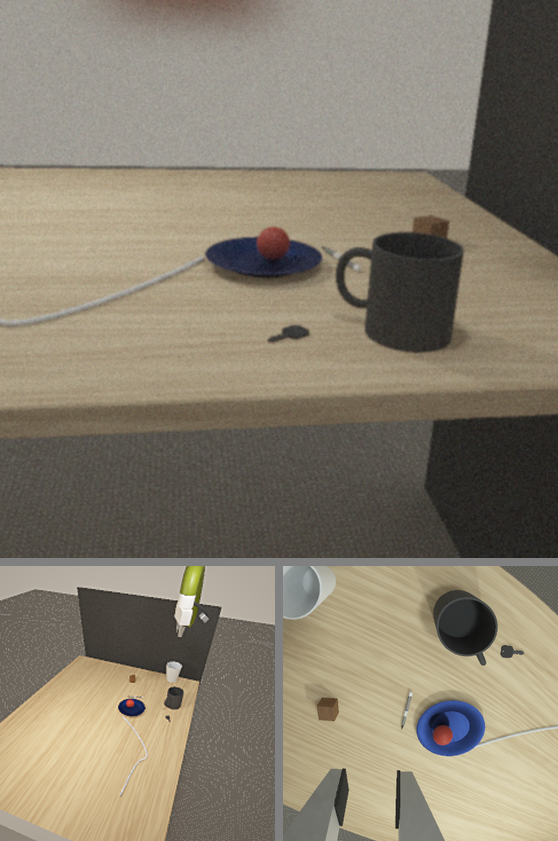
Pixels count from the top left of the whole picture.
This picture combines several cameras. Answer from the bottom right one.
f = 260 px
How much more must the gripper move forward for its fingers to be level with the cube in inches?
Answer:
13.6 inches
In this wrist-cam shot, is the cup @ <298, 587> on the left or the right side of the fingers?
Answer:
left
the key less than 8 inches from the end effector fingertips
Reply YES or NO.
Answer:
NO
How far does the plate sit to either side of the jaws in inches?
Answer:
right by 5.6 inches
